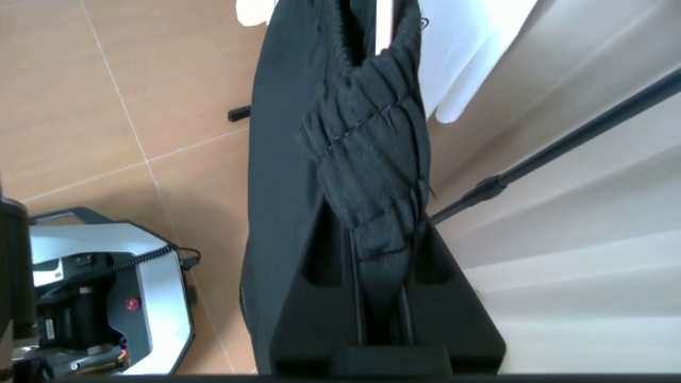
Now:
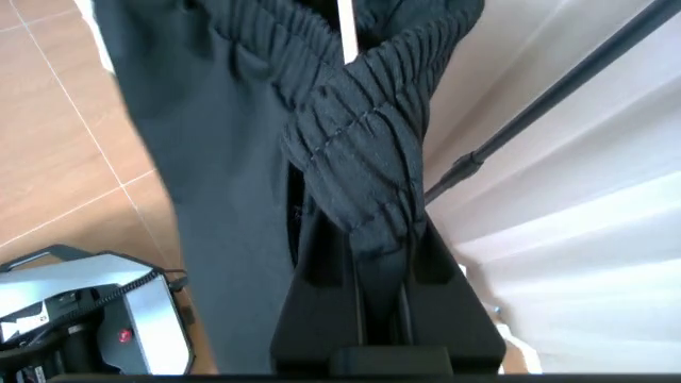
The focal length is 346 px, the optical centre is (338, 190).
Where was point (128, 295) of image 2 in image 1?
[141, 265]
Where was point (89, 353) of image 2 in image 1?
[96, 315]
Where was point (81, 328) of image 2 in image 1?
[92, 290]
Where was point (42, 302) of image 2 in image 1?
[59, 259]
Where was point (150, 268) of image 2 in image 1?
[165, 243]
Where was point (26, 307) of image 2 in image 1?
[43, 262]
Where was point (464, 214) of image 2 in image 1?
[472, 238]
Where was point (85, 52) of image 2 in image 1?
[131, 30]
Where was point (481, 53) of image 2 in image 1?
[513, 87]
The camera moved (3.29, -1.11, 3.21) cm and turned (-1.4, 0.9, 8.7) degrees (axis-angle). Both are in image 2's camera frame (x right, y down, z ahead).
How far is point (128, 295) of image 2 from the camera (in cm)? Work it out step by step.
Same point in image 1: (141, 265)
Lens distortion: small
With the camera's turn undone = (141, 265) rotated by (1.4, -0.9, -8.7) degrees = (148, 286)
Parallax in x = 148 - 128 = 20 px
Pixels from centre = 148 - 338 = -190 px
Depth = (focal length × move right - pixels from centre × move ahead) / parallax = (346 × 3.29 - (-190) × 3.21) / 20 = (1138.34 - (-609.9)) / 20 = 1748.24 / 20 = 87.4 cm
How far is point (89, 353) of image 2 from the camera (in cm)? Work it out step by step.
Same point in image 1: (96, 315)
Lens distortion: small
With the camera's turn undone = (96, 315) rotated by (1.4, -0.9, -8.7) degrees = (111, 342)
Parallax in x = 111 - 89 = 22 px
Pixels from centre = 111 - 338 = -227 px
Depth = (focal length × move right - pixels from centre × move ahead) / parallax = (346 × 3.29 - (-227) × 3.21) / 22 = (1138.34 - (-728.67)) / 22 = 1867.01 / 22 = 84.9 cm
